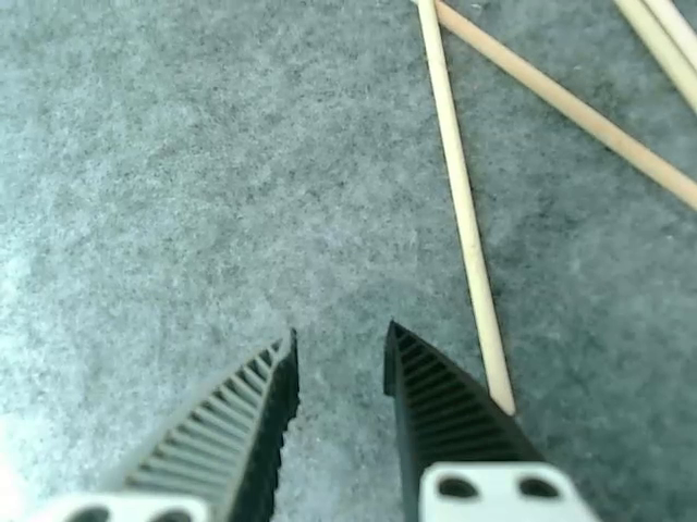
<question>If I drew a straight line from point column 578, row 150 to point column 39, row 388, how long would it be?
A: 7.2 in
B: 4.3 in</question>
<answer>A</answer>
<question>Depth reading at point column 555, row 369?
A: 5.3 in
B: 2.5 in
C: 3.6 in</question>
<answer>A</answer>
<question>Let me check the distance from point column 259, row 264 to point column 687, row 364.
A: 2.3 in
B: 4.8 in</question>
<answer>B</answer>
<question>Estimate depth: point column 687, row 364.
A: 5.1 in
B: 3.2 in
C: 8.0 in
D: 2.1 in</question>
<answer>A</answer>
